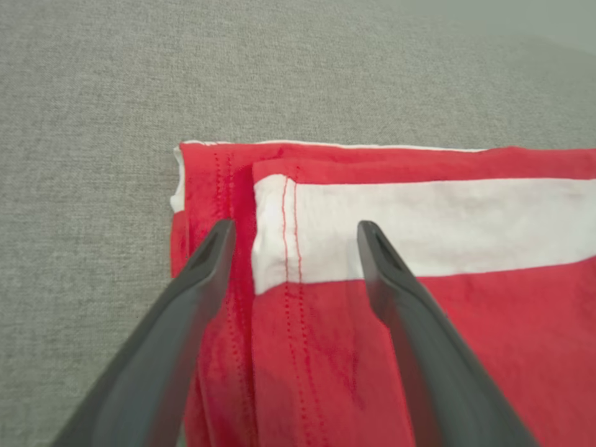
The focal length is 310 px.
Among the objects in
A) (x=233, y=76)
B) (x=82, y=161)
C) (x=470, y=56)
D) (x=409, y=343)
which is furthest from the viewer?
(x=470, y=56)

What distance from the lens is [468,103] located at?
207 millimetres

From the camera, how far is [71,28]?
0.15 m

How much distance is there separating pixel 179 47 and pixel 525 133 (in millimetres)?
233

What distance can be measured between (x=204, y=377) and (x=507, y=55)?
1.144 ft

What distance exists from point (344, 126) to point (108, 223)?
0.401 ft

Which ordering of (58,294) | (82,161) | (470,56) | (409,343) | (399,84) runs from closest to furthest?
(409,343)
(58,294)
(82,161)
(399,84)
(470,56)

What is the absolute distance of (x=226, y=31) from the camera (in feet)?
0.58

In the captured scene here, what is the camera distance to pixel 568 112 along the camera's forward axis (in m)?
0.25

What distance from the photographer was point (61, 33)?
0.471 feet

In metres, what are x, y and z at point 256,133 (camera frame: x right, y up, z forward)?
(-0.020, 0.044, 0.146)

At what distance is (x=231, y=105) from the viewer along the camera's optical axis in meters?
0.15

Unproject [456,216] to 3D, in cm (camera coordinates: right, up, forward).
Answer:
(6.6, 0.3, 12.7)

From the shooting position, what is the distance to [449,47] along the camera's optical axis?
244 millimetres

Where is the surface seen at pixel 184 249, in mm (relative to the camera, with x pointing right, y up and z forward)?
(-42, -10, 110)

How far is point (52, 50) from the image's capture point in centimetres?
13.7

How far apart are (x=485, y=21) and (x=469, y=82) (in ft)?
0.53

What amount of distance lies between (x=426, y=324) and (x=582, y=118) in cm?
29.9

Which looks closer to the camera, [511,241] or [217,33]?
[511,241]

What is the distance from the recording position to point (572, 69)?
0.31 metres

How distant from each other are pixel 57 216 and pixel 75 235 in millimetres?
10

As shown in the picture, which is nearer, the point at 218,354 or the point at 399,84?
the point at 218,354
